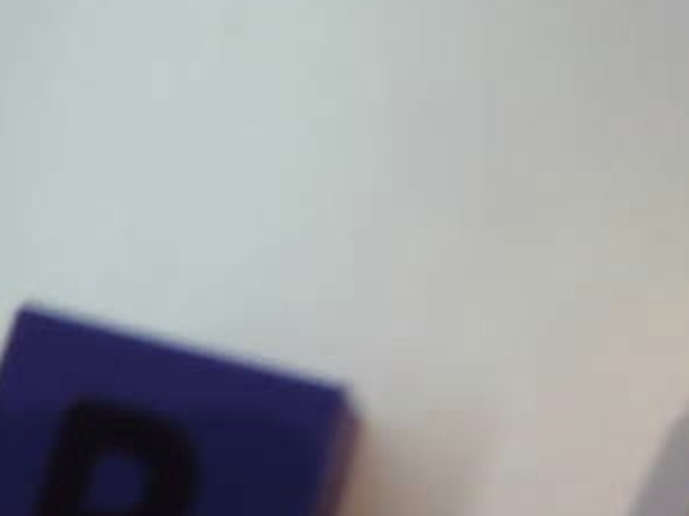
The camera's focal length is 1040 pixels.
Between the point at [655, 1] and the point at [327, 391], the one that lies farther from the camera is the point at [655, 1].
The distance between the lens and the point at [618, 335] is 19.3 centimeters.
From where the picture was taken, the point at [295, 280] is about 20.0 centimeters away.
